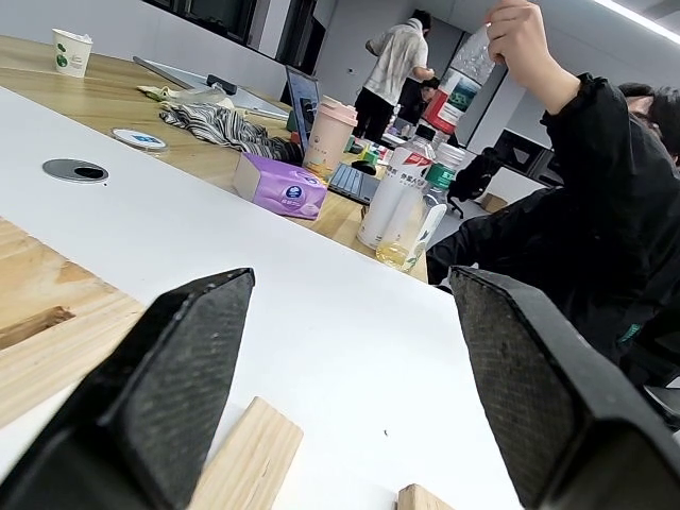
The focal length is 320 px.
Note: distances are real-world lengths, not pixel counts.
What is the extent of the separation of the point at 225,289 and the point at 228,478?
12.2 cm

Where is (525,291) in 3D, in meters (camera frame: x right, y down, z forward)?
(0.039, 0.006, 0.071)

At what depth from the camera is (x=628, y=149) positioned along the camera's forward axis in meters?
0.480

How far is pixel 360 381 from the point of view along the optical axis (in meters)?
0.273

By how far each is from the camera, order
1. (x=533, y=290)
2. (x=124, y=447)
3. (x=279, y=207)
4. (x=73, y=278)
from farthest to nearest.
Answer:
(x=279, y=207) > (x=73, y=278) > (x=533, y=290) > (x=124, y=447)

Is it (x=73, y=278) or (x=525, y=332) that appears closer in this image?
(x=525, y=332)

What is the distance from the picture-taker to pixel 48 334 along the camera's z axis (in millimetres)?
173

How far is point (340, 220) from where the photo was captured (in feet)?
2.171

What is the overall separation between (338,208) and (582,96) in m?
0.454

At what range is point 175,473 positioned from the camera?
6.2 cm

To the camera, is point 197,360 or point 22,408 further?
point 22,408

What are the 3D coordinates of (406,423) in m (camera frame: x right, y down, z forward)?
(0.047, 0.124, 0.254)

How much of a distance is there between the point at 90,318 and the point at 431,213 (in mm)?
436

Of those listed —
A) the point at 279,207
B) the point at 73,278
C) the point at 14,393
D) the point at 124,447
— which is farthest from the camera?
the point at 279,207

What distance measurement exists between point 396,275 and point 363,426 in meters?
0.286

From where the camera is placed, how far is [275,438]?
0.594ft

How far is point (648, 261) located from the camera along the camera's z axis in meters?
0.583

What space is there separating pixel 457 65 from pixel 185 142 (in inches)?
21.17

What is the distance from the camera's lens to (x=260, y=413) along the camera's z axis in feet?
0.619

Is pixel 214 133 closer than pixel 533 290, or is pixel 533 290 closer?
pixel 533 290

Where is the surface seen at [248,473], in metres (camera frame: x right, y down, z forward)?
(-0.049, 0.102, 0.159)

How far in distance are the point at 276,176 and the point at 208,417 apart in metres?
0.470

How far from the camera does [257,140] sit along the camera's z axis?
83.6 centimetres
